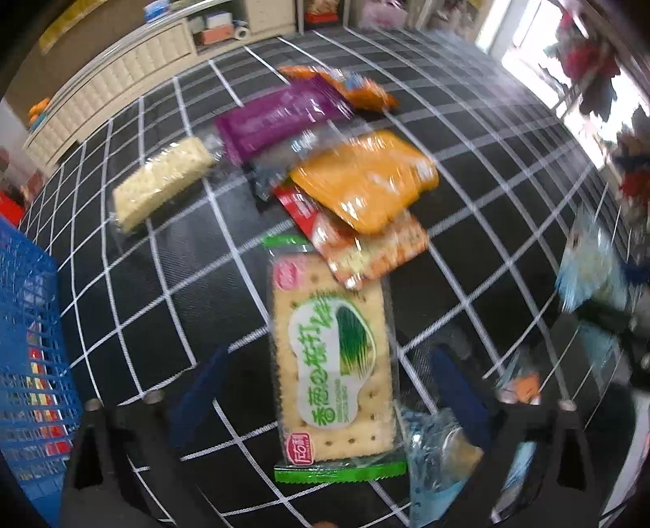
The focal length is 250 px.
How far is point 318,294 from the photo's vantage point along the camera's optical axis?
0.390 ft

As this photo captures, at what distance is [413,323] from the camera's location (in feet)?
0.409

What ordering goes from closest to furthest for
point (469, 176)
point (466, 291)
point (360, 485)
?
point (360, 485) → point (466, 291) → point (469, 176)

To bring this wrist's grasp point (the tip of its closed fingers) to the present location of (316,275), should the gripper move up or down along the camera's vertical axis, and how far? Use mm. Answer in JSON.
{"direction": "up", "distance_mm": 33}

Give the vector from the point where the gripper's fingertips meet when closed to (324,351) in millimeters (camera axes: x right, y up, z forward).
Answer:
(-2, -2, -18)

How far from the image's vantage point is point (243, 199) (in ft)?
0.468

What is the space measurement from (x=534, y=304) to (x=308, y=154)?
18.0 cm

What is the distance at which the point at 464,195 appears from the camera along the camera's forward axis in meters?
0.149

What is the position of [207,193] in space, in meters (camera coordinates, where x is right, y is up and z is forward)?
(-0.079, 0.051, 0.144)

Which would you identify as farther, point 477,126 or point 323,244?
point 477,126

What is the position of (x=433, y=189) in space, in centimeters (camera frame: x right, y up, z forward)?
(6.9, 5.5, 14.9)

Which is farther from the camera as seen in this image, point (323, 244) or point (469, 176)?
point (469, 176)

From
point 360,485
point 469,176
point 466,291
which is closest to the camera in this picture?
point 360,485

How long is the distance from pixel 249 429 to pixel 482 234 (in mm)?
181

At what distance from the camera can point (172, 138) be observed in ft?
0.526

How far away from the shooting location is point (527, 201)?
15.3 cm

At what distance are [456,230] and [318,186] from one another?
0.089m

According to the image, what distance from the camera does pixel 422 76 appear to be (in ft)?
0.642

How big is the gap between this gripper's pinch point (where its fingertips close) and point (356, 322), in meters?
0.022

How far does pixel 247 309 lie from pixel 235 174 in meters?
0.089

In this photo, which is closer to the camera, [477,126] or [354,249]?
[354,249]

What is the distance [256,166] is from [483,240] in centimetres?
14.8

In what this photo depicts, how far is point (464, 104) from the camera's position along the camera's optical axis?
0.606 feet

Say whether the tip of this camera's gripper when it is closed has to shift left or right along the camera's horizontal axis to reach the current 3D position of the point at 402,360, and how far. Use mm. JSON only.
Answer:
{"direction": "right", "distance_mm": 38}

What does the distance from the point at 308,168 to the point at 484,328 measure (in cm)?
13.9

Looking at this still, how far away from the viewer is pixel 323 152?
0.139m

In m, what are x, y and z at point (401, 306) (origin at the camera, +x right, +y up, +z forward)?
(0.039, -0.018, 0.127)
